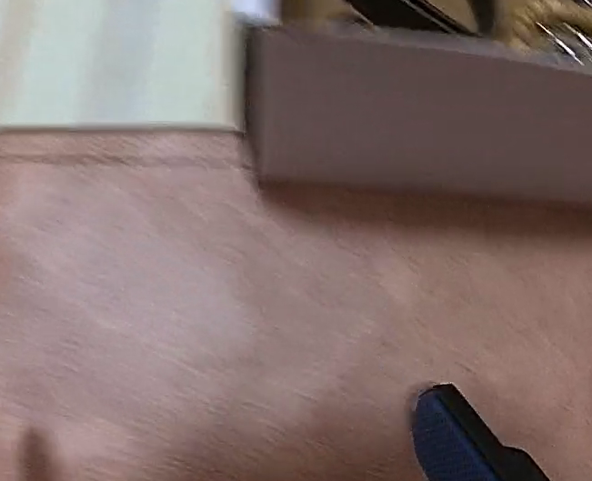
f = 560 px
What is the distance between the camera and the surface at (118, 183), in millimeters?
157 millimeters.
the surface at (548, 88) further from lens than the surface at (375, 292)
No.
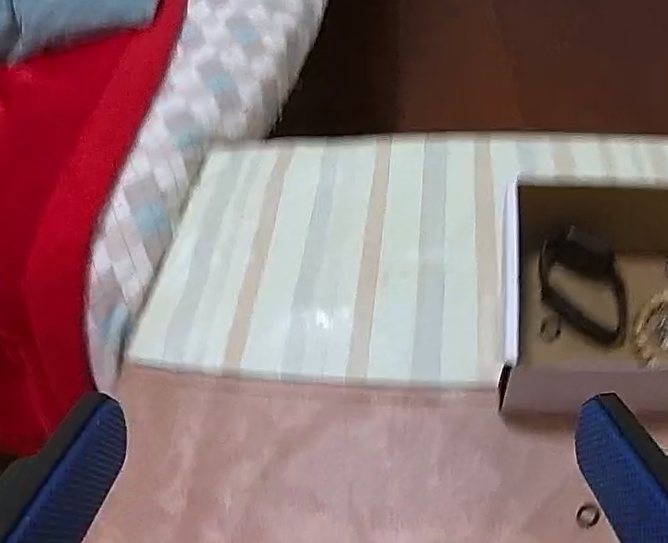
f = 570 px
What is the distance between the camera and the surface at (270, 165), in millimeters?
464 millimeters.
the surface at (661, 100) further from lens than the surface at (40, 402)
Yes.
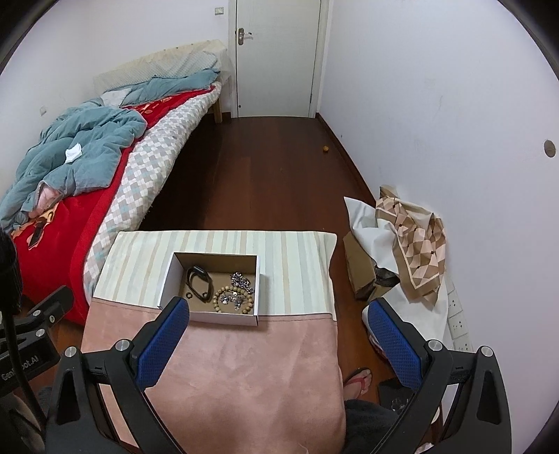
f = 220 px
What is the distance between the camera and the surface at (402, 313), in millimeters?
663 millimeters.
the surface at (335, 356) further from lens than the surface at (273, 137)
No.
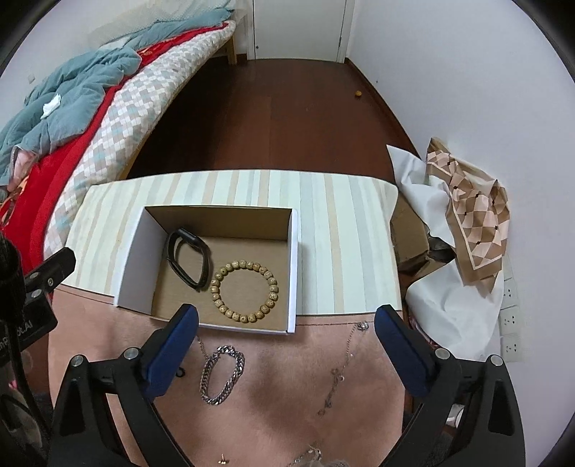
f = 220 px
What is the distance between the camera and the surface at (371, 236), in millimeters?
291 millimeters.
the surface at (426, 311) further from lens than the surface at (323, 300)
Yes.
